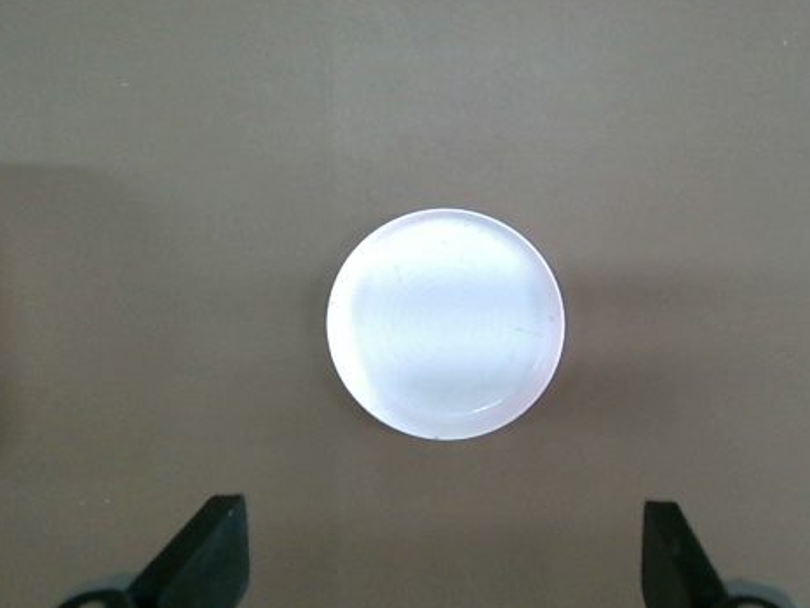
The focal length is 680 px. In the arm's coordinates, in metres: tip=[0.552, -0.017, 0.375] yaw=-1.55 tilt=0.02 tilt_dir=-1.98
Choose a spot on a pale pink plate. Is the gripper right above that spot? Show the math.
Pale pink plate: pixel (446, 326)
Going straight down, the gripper lands at: (470, 288)
Error right in the image ≈ -0.020 m
Error up in the image ≈ -0.031 m
Image right, in the arm's axes = (cos(yaw), sin(yaw)) = (cos(-1.55), sin(-1.55)) = (0.021, -1.000)
Image up, in the arm's axes = (-sin(yaw), cos(yaw)) = (1.000, 0.021)
Move = error right × image right + error up × image up = -0.020 × (0.021, -1.000) + (-0.031) × (1.000, 0.021) = (-0.031, 0.019) m
New position = tip + move = (0.552, -0.017) + (-0.031, 0.019) = (0.521, 0.002) m
Length of the move = √((-0.031)² + 0.019²) = 0.036 m
Lined up (within 0.02 m)? 0.036 ≥ 0.02, so no
